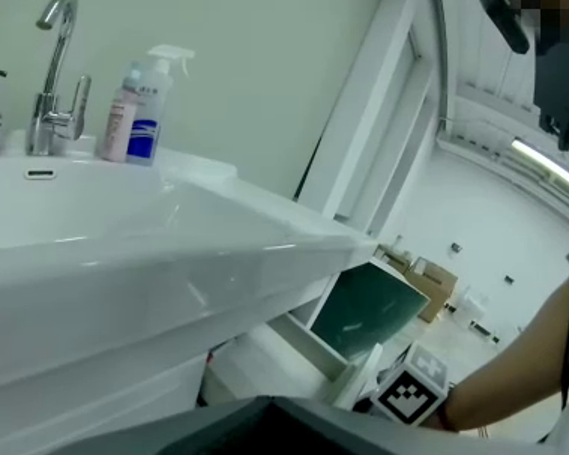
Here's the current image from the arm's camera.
closest between the spot at x=292, y=194 and the spot at x=403, y=156 = spot at x=292, y=194
farther one between the spot at x=272, y=290 and the spray bottle = spray bottle
the spot at x=87, y=140 distance from viewpoint (mm) = 374
